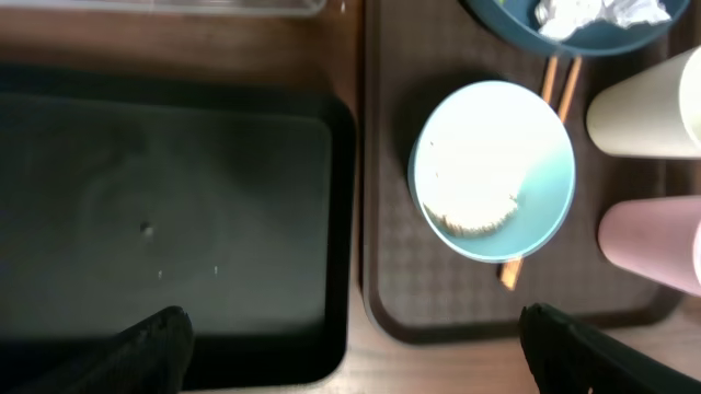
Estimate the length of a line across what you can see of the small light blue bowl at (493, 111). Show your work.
Real span ≈ 12.1 cm
Opposite edges: (431, 115), (557, 229)
Span in the image = sqrt((557 - 431)^2 + (229 - 115)^2) = 170 px
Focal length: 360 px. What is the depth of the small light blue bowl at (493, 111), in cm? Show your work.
Distance from the camera = focal length * real span / span in the image = 360 * 12.1 / 170 = 25.6 cm
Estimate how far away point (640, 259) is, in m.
0.27
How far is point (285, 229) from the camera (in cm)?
25.6
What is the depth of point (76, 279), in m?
0.23
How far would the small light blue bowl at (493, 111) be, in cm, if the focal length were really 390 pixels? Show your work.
Distance from the camera = focal length * real span / span in the image = 390 * 12.1 / 170 = 27.8 cm
